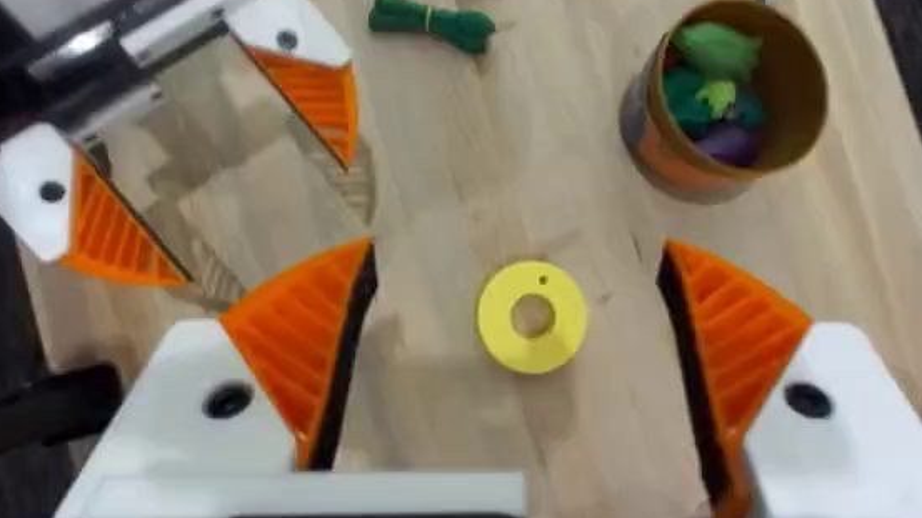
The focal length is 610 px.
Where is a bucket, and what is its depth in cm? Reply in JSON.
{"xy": [789, 85], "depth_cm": 49.7}
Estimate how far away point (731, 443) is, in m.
0.115
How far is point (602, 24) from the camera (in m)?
0.547
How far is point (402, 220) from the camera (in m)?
0.488
